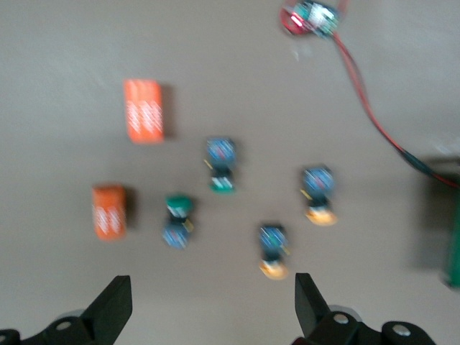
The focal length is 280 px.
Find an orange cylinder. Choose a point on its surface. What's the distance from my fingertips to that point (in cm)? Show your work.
Where the fingertips would meet: at (214, 281), depth ≈ 16.4 cm
Orange cylinder: at (142, 93), depth ≈ 37.5 cm
Forward = object depth − fingertip depth = 37.5 − 16.4 = 21.1 cm
Right of the fingertips ≈ -11.1 cm
Down from the fingertips ≈ -17.3 cm
Distance = √(forward² + right² + down²) = √(21.1² + (-11.1)² + (-17.3)²) = 29.5 cm
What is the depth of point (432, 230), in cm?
42.1
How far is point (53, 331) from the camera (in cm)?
10.0
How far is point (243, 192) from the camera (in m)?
0.439
